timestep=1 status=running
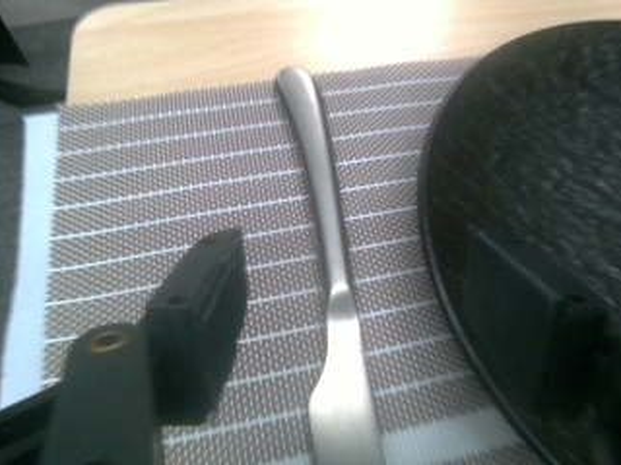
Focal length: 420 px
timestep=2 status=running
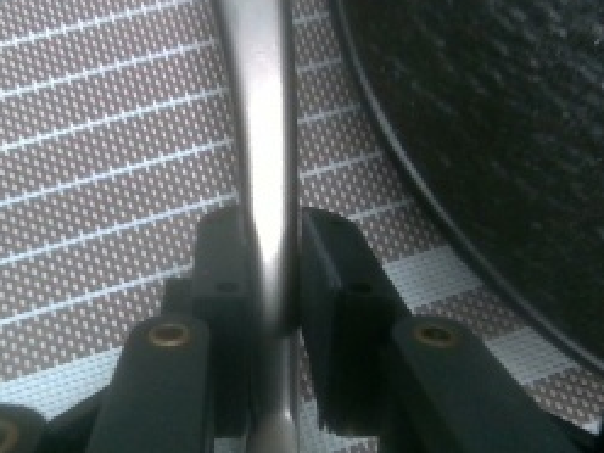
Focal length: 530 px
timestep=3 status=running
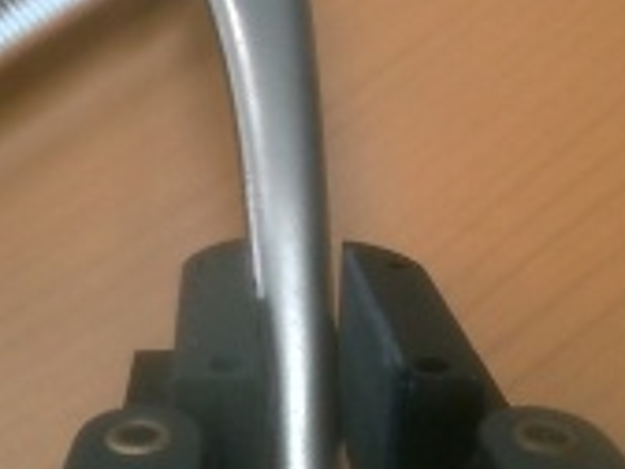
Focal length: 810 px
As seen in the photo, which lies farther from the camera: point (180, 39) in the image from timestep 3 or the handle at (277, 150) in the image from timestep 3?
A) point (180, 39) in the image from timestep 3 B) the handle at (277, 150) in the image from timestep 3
A
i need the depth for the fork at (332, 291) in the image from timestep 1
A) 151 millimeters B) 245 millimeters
A
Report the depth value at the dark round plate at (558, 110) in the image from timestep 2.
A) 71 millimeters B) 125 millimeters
B
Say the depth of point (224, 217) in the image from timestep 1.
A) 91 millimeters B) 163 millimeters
B
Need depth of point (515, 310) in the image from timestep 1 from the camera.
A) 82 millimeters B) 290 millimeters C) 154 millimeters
A
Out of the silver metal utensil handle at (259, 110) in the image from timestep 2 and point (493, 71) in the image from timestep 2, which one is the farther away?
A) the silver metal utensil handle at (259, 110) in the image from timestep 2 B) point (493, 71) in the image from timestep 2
B
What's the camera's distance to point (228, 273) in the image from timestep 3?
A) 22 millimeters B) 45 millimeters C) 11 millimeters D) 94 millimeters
D
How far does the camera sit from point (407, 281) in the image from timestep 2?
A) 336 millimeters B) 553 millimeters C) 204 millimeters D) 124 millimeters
D
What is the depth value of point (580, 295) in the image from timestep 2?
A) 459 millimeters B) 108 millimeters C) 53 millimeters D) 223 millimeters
B
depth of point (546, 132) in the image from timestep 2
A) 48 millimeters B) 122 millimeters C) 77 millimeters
B
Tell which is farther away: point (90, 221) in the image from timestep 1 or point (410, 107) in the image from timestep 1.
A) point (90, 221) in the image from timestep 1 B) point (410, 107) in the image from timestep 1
B
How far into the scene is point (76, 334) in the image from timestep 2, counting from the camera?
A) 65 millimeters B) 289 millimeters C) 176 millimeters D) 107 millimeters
D
